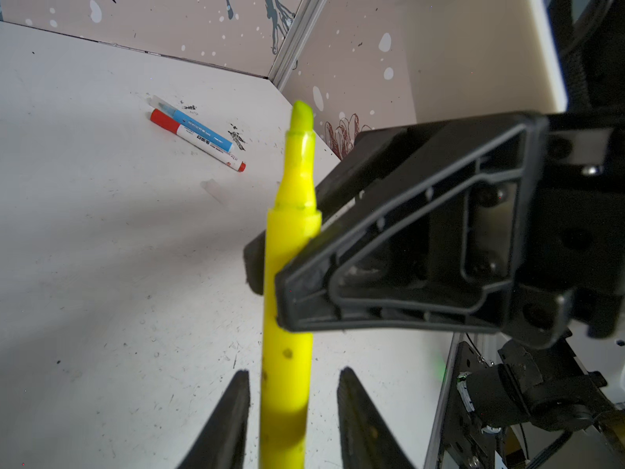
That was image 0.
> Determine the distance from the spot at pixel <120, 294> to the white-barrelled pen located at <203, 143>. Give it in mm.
240 millimeters
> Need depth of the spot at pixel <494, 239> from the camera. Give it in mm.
86 millimeters
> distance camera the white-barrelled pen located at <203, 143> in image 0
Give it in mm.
380 millimeters
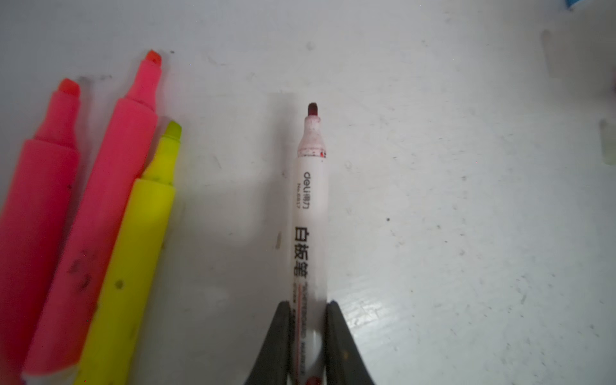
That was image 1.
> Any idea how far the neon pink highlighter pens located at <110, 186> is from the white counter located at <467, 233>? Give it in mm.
198 millimeters
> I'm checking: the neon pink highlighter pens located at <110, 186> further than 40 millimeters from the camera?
Yes
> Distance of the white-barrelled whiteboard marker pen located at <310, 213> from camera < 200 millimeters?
Yes
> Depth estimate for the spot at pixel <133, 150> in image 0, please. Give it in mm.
310 millimeters
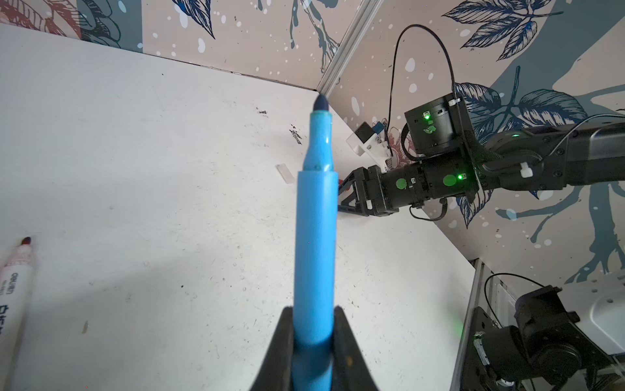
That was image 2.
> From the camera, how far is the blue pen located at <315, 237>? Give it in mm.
67 millimeters
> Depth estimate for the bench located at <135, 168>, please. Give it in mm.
266 millimeters
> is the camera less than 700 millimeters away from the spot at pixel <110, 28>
Yes
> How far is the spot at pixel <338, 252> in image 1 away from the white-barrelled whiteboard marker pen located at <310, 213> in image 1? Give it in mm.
44 millimeters
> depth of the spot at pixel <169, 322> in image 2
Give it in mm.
196 millimeters
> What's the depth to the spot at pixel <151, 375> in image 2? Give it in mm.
171 millimeters
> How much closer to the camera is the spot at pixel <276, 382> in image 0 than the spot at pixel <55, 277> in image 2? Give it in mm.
99 millimeters
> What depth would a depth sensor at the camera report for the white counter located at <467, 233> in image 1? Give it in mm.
148 millimeters
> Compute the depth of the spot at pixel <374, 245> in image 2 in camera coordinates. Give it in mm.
415 millimeters
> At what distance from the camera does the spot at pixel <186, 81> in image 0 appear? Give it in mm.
473 millimeters
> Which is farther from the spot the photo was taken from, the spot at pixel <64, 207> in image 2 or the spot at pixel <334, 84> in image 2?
The spot at pixel <334, 84> in image 2
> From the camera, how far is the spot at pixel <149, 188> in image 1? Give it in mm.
85 millimeters
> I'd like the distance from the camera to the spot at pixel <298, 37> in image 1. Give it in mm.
126 millimeters
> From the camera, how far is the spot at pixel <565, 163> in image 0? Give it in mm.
85 millimeters
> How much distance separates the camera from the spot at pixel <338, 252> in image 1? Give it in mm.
120 millimeters
